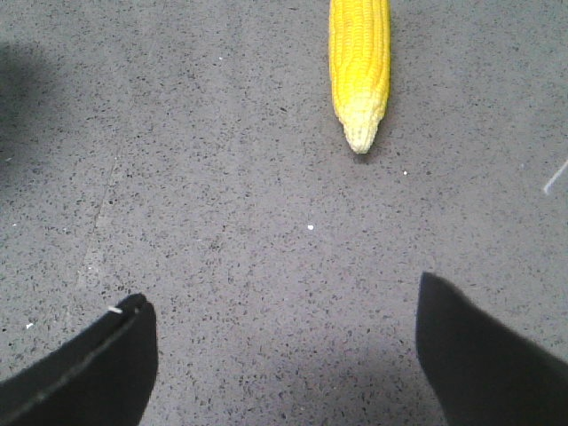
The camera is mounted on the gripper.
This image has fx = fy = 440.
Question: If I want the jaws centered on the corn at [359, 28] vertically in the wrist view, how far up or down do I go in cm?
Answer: 7.8 centimetres up

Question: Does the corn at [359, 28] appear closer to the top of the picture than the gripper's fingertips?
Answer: yes

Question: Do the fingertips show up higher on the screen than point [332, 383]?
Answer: yes

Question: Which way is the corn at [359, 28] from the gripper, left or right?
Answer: right

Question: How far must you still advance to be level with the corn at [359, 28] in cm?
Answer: 27.3 centimetres

